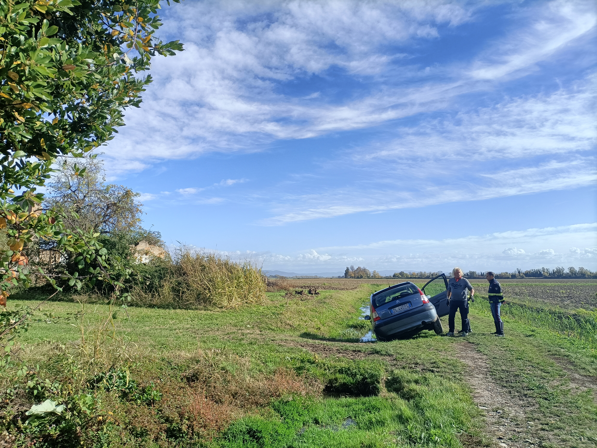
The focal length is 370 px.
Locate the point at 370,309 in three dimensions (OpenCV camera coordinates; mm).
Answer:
(2316, 2734, 11766)

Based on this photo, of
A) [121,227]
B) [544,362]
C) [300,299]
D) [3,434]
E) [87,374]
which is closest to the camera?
[3,434]

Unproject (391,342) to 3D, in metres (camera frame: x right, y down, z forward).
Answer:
(2.79, 3.55, 10.97)

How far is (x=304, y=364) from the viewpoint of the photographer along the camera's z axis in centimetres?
823

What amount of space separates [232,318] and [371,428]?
11.3 metres

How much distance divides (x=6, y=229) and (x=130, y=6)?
2.42 meters

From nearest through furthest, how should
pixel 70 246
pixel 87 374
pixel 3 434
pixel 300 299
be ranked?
1. pixel 70 246
2. pixel 3 434
3. pixel 87 374
4. pixel 300 299

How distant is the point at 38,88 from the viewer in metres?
2.38

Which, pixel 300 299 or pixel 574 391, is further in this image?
pixel 300 299

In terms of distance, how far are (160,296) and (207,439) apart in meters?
16.9

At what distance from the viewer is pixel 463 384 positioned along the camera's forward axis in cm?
655

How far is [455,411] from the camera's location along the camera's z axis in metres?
5.30

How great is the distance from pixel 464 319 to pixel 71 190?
89.4 ft

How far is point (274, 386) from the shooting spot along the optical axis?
21.7 feet

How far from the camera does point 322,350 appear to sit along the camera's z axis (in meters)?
10.1

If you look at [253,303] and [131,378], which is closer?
[131,378]

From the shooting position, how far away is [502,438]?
14.8 feet

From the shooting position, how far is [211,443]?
4.91m

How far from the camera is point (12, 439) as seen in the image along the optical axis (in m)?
4.04

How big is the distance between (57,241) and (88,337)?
12.9 feet

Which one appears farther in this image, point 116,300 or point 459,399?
point 116,300

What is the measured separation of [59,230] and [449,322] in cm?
1170

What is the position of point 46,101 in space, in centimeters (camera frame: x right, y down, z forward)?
(-187, -91, 271)
